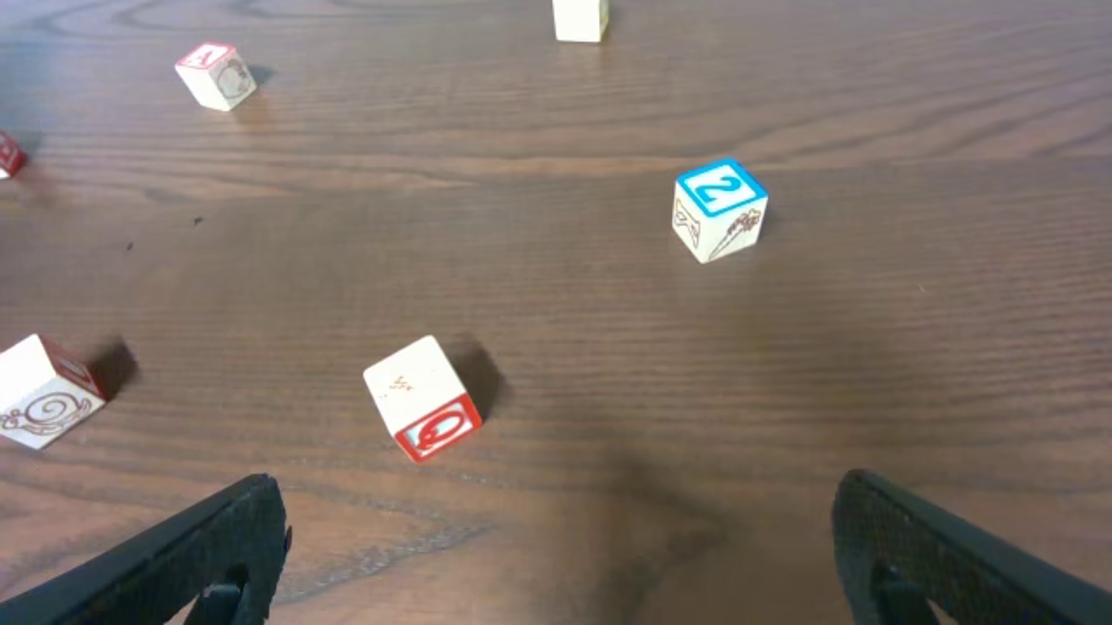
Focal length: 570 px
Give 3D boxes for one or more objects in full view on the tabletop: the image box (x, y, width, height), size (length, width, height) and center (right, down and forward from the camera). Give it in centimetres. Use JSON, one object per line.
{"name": "white cube block", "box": [363, 335, 118, 127], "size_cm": [3.3, 3.0, 2.7], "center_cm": [-5.0, 3.5, 21.7]}
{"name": "white cube block", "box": [672, 158, 96, 106], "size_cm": [3.3, 3.0, 3.2], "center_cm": [7.1, -4.2, 25.4]}

